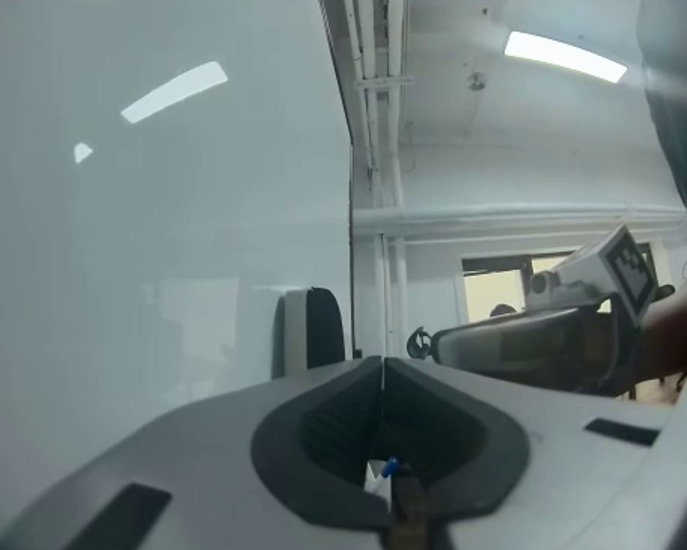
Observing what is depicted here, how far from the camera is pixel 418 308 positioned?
7.034ft

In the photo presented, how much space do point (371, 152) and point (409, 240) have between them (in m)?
0.97

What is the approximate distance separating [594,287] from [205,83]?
0.944 ft

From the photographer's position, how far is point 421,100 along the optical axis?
6.310ft

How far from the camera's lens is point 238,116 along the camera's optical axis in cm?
13.3

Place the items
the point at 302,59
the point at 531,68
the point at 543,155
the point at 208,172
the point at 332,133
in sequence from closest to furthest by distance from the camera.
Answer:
1. the point at 208,172
2. the point at 302,59
3. the point at 332,133
4. the point at 531,68
5. the point at 543,155

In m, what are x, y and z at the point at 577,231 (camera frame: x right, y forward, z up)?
(2.976, 1.958, 0.479)

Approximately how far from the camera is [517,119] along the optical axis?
1.84m

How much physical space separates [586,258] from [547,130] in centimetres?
346.9

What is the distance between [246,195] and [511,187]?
112.98 inches

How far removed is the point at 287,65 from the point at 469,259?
2490 mm

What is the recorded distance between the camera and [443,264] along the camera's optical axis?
7.206 feet

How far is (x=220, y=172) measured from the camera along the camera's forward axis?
0.13 m

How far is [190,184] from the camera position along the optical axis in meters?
0.10

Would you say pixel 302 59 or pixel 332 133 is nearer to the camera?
pixel 302 59

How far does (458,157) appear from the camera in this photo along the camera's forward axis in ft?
7.25

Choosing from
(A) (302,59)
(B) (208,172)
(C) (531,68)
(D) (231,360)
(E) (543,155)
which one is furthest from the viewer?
(E) (543,155)

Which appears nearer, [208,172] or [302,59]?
[208,172]

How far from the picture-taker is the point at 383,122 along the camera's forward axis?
77.20 inches

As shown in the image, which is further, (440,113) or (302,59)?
(440,113)

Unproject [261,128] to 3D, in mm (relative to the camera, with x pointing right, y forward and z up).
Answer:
(-72, 163, 117)

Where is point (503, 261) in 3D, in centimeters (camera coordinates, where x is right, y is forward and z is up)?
(183.5, 221.7, 11.8)

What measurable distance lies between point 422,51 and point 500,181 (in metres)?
1.64
